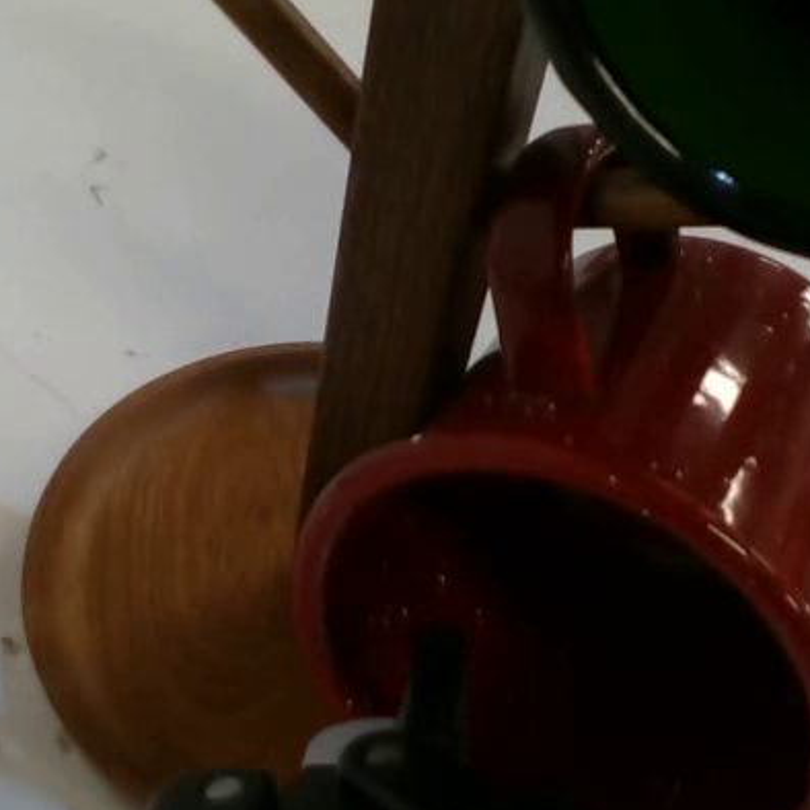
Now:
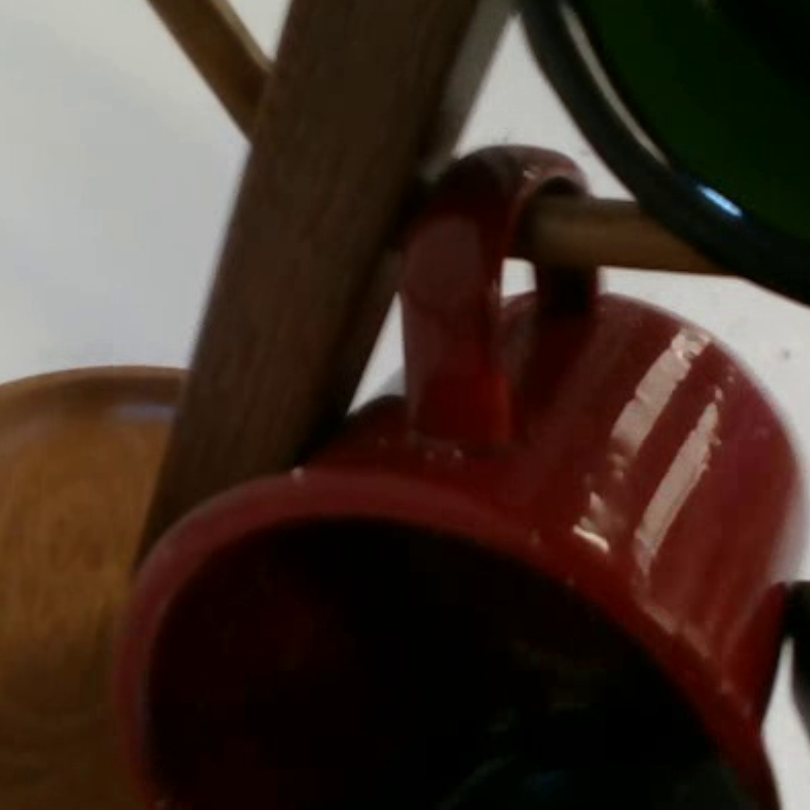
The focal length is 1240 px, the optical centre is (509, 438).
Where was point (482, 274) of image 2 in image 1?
[556, 247]
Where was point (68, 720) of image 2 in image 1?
[260, 656]
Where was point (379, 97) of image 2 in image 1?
[452, 106]
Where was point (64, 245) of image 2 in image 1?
[205, 240]
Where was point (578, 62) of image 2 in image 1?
[598, 85]
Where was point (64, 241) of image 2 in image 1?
[204, 236]
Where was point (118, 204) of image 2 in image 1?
[246, 195]
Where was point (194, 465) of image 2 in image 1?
[337, 431]
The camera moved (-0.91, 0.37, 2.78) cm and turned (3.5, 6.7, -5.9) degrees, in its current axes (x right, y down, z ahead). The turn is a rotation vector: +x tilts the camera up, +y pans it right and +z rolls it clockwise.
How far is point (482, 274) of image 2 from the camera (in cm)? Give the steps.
Same point in image 1: (556, 247)
Lens distortion: small
With the camera's turn undone = (556, 247) rotated by (-3.5, -6.7, 5.9) degrees = (427, 322)
Disparity in x = 427 − 482 = -55 px
Pixels from centre = 427 − 509 = -82 px
Depth = (focal length × move right − pixels from centre × move ahead) / disparity = (1240 × (-0.91) − (-82) × 2.78) / (-55) = (-1128.4 − (-227.96)) / (-55) = -900.44 / (-55) = 16.4 cm
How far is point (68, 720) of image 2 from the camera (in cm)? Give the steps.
Same point in image 1: (260, 656)
Lens distortion: small
With the camera's turn undone = (260, 656) rotated by (-3.5, -6.7, 5.9) degrees = (74, 708)
Disparity in y = 708 − 720 = -12 px
Pixels from centre = 708 − 438 = 270 px
Depth = (focal length × move down − pixels from centre × move ahead) / disparity = (1240 × 0.37 − 270 × 2.78) / (-12) = (458.8 − 750.6) / (-12) = -291.8 / (-12) = 24.3 cm
